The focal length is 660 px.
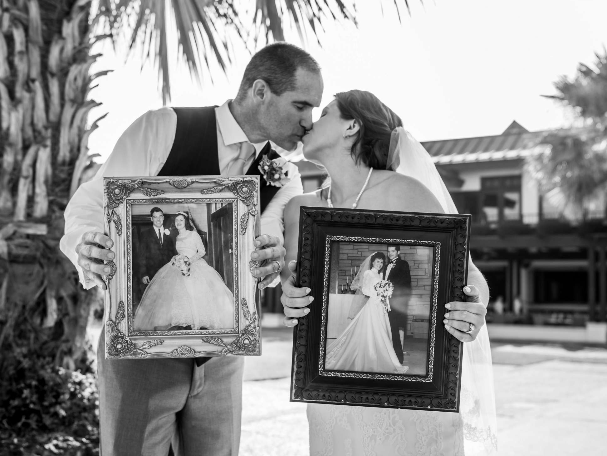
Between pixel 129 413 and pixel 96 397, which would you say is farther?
pixel 96 397

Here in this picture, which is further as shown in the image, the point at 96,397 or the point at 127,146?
the point at 96,397

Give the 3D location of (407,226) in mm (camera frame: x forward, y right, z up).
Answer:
(1957, 305, 5)

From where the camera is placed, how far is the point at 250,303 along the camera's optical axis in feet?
6.25

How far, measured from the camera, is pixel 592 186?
16766 millimetres

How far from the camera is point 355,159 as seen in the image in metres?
2.49

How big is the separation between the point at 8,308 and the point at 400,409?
2.20 m

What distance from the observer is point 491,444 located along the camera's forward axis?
270 centimetres

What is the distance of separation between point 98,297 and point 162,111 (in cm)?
153

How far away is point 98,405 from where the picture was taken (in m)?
3.49

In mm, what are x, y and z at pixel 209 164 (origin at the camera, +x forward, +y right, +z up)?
(2479, -353, 239)

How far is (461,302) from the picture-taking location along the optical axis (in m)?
1.95

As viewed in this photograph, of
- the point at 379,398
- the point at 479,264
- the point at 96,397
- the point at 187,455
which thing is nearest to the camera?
the point at 379,398

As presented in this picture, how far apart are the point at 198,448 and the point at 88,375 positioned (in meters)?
1.50

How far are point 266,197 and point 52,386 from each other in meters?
1.66

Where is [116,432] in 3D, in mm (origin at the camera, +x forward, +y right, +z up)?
(2240, -641, -700)

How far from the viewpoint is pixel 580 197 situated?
55.2 feet

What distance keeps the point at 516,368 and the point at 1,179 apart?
10.4 m

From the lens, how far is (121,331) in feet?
6.12

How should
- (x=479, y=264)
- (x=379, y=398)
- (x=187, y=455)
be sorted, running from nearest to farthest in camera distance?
(x=379, y=398) → (x=187, y=455) → (x=479, y=264)

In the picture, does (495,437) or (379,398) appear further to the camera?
(495,437)

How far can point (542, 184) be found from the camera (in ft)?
57.7

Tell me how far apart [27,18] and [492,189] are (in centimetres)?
2337
